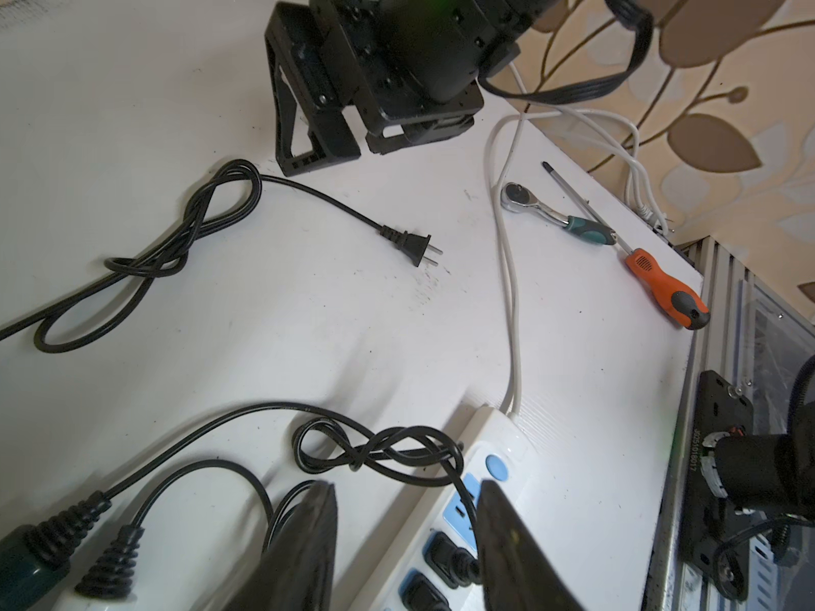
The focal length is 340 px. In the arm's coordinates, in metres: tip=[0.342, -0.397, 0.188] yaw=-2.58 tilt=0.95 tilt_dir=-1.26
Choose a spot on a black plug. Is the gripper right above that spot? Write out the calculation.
Black plug: pixel (413, 245)
Going straight down, the gripper lands at: (329, 484)
Offset right in the picture ≈ 0.057 m
Offset up in the picture ≈ 0.186 m
Picture right, in the arm's axes = (cos(yaw), sin(yaw)) = (cos(-2.58), sin(-2.58)) = (-0.846, -0.533)
Picture up, in the arm's axes = (-sin(yaw), cos(yaw)) = (0.533, -0.846)
Move = offset right × picture right + offset up × picture up = 0.057 × (-0.846, -0.533) + 0.186 × (0.533, -0.846) = (0.051, -0.188) m
New position = tip + move = (0.342, -0.397) + (0.051, -0.188) = (0.393, -0.585) m
Length of the move = √(0.051² + (-0.188)²) = 0.195 m
Lined up (within 0.02 m)? 0.195 ≥ 0.02, so no
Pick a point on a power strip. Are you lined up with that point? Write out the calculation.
Power strip: pixel (497, 450)
Going straight down, the gripper lands at: (329, 484)
Offset right in the picture ≈ 0.118 m
Offset up in the picture ≈ 0.021 m
Picture right, in the arm's axes = (cos(yaw), sin(yaw)) = (cos(-2.58), sin(-2.58)) = (-0.846, -0.533)
Picture up, in the arm's axes = (-sin(yaw), cos(yaw)) = (0.533, -0.846)
Move = offset right × picture right + offset up × picture up = 0.118 × (-0.846, -0.533) + 0.021 × (0.533, -0.846) = (-0.089, -0.081) m
New position = tip + move = (0.342, -0.397) + (-0.089, -0.081) = (0.253, -0.478) m
Length of the move = √((-0.089)² + (-0.081)²) = 0.120 m
Lined up (within 0.02 m)? 0.120 ≥ 0.02, so no
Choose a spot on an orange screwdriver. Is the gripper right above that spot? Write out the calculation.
Orange screwdriver: pixel (674, 296)
Going straight down, the gripper lands at: (329, 484)
Offset right in the picture ≈ 0.366 m
Offset up in the picture ≈ 0.178 m
Picture right, in the arm's axes = (cos(yaw), sin(yaw)) = (cos(-2.58), sin(-2.58)) = (-0.846, -0.533)
Picture up, in the arm's axes = (-sin(yaw), cos(yaw)) = (0.533, -0.846)
Move = offset right × picture right + offset up × picture up = 0.366 × (-0.846, -0.533) + 0.178 × (0.533, -0.846) = (-0.215, -0.346) m
New position = tip + move = (0.342, -0.397) + (-0.215, -0.346) = (0.127, -0.743) m
Length of the move = √((-0.215)² + (-0.346)²) = 0.407 m
Lined up (within 0.02 m)? 0.407 ≥ 0.02, so no
